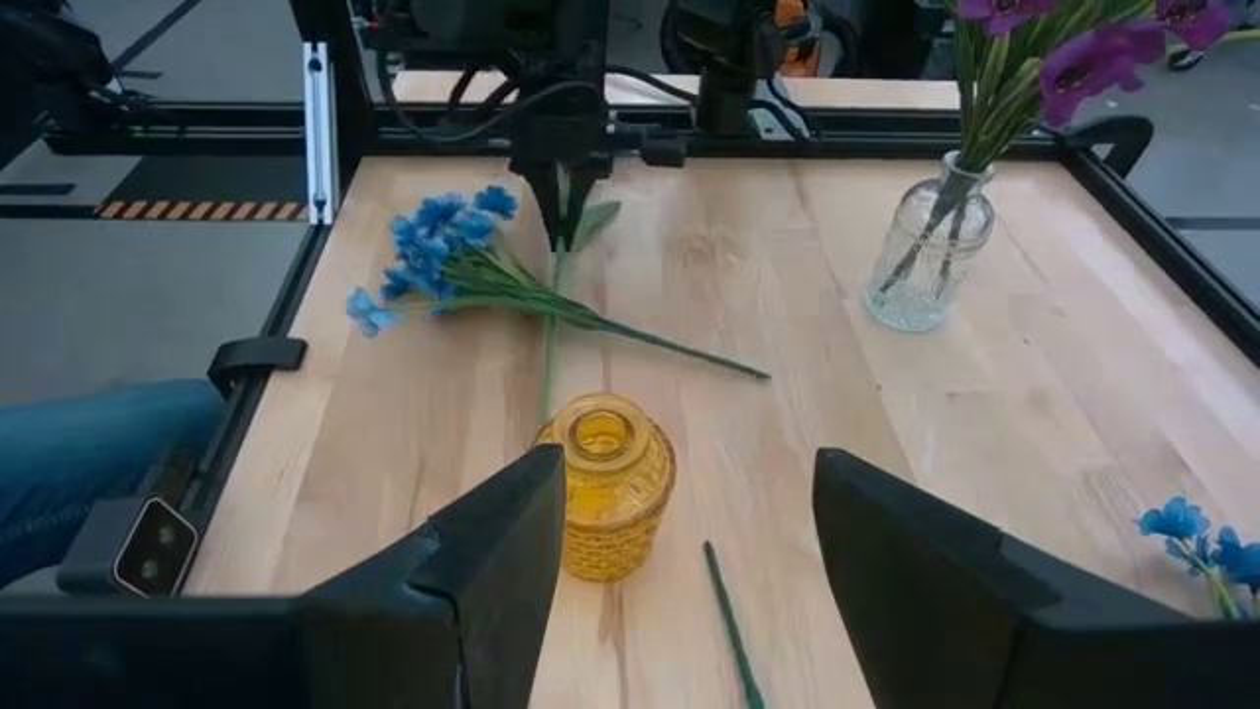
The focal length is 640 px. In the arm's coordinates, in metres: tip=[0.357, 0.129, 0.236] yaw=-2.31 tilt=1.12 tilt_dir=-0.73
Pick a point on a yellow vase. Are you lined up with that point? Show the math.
Yellow vase: at (619, 451)
Going straight down, the gripper lands: below the picture
Error right in the picture ~ -0.020 m
Error up in the picture ~ 0.106 m
Picture right, in the arm's axes = (cos(yaw), sin(yaw)) = (cos(-2.31), sin(-2.31)) = (-0.674, -0.739)
Picture up, in the arm's axes = (-sin(yaw), cos(yaw)) = (0.739, -0.674)
Move = error right * picture right + error up * picture up = -0.020 * (-0.674, -0.739) + 0.106 * (0.739, -0.674) = (0.092, -0.057) m
New position = tip + move = (0.357, 0.129) + (0.092, -0.057) = (0.449, 0.072) m
Length of the move = sqrt(0.092**2 + (-0.057)**2) = 0.108 m
Lined up (within 0.02 m)? 0.108 >= 0.02, so no
